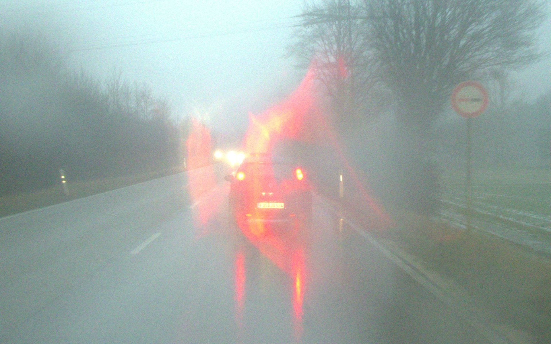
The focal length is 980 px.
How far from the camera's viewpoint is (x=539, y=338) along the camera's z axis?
8432 mm

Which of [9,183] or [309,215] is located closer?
[309,215]

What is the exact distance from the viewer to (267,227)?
18.3 metres

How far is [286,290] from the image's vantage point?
18245 mm

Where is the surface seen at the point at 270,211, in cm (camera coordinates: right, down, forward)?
(-7, 80, 1827)

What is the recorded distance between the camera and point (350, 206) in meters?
32.8

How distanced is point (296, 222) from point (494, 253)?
4656 mm

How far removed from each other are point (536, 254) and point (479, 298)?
15.2 feet

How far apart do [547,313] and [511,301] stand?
2.53 feet

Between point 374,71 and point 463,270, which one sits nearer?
point 463,270

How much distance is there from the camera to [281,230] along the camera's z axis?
18356mm

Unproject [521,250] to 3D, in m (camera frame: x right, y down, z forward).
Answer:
(3.26, 1.07, 12.93)

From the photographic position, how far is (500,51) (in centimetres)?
1529

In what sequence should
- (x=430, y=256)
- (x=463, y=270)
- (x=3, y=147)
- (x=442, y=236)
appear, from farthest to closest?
(x=3, y=147) → (x=442, y=236) → (x=430, y=256) → (x=463, y=270)

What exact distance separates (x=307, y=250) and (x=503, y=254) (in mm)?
5094

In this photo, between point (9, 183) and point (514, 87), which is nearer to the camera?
point (514, 87)

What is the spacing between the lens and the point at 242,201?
18196mm

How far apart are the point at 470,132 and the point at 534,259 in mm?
3301

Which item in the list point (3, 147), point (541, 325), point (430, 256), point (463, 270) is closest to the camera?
point (541, 325)

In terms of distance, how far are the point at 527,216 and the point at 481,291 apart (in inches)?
173

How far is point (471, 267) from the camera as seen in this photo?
508 inches

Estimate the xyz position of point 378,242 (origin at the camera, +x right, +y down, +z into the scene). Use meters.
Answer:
(1.83, 1.29, 17.23)

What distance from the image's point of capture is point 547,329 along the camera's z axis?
8581 mm
